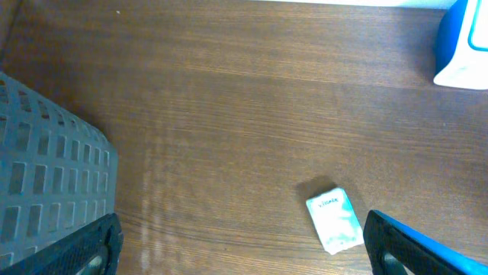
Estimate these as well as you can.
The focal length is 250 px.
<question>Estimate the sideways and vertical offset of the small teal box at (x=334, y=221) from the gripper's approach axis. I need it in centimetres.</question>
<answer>12.1cm to the right and 17.5cm down.</answer>
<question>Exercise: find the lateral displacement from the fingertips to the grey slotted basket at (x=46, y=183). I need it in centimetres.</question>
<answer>19.5cm to the left.</answer>
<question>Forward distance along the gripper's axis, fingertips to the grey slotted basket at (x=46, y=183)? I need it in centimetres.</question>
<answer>About 12.5cm.</answer>
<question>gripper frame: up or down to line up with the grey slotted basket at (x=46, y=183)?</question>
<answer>Down.</answer>
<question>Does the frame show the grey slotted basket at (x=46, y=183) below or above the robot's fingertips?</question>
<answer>Above.</answer>
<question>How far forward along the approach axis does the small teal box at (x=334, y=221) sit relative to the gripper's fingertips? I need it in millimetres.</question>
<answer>About 178mm.</answer>
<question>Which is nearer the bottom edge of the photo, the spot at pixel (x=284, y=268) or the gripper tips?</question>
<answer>The spot at pixel (x=284, y=268).</answer>
